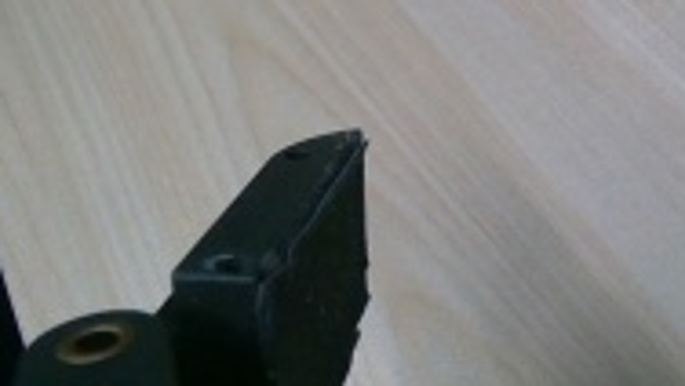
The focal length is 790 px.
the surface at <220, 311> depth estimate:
0.072 m
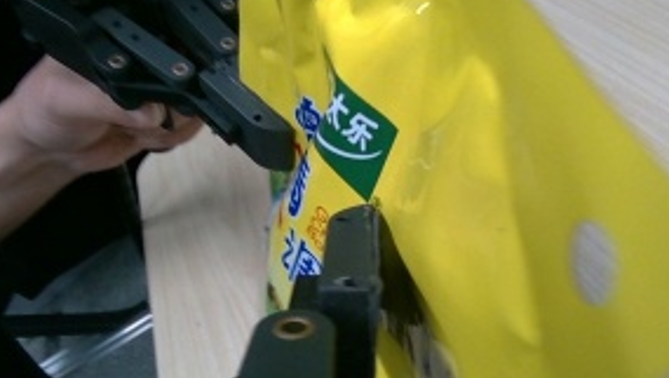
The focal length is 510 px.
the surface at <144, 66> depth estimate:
0.189 m
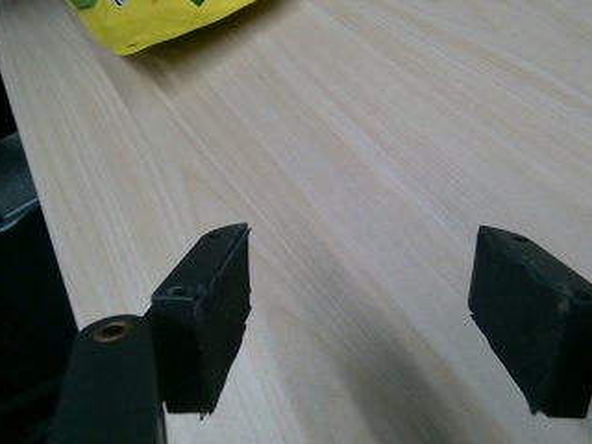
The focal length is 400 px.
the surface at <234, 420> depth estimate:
0.134 m
